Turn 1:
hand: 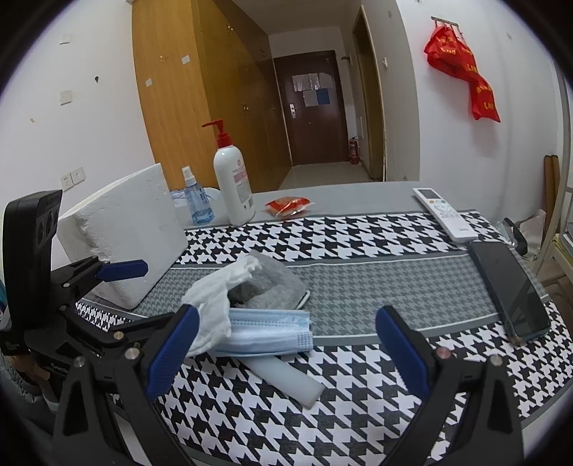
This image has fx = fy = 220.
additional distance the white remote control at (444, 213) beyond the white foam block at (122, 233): 2.0 inches.
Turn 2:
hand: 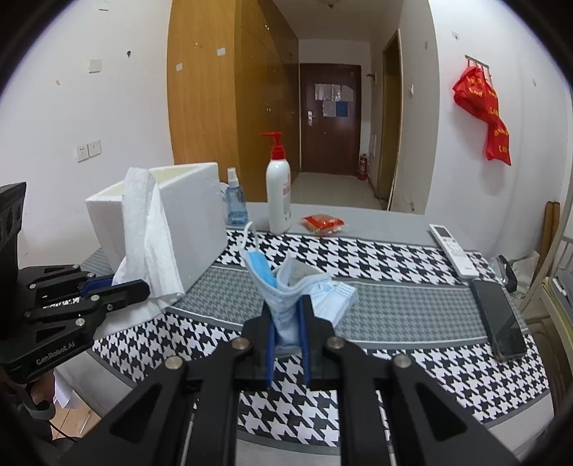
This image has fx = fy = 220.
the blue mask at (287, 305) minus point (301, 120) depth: -128.4 inches.
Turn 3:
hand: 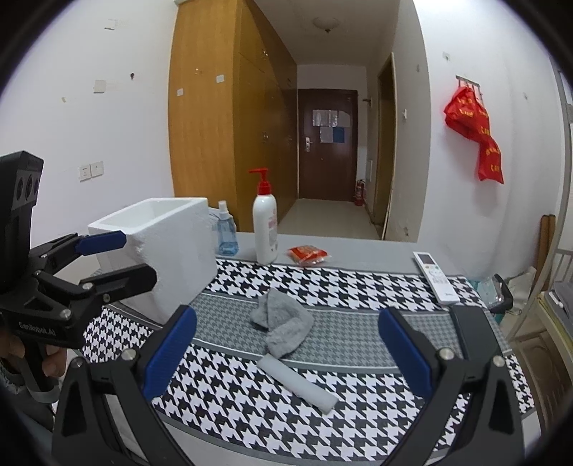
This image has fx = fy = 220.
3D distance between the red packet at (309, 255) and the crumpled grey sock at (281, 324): 7.6 inches.
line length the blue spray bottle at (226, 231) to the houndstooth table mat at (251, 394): 14.4 inches.
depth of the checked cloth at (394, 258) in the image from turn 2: 14.3 inches.
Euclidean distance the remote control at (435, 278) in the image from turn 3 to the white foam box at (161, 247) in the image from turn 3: 19.3 inches.
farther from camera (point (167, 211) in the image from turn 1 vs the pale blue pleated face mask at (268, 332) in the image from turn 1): Point (167, 211) in the image from turn 1.
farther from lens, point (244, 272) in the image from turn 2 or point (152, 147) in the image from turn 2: Point (152, 147) in the image from turn 2.
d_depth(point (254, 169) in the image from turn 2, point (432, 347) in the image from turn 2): 59.8 inches.
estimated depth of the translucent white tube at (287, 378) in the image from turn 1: 5.8 inches.
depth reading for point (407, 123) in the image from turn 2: 55.9 inches.
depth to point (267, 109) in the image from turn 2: 70.5 inches.
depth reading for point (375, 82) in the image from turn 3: 87.9 inches.
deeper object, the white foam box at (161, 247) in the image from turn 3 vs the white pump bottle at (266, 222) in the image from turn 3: The white pump bottle.
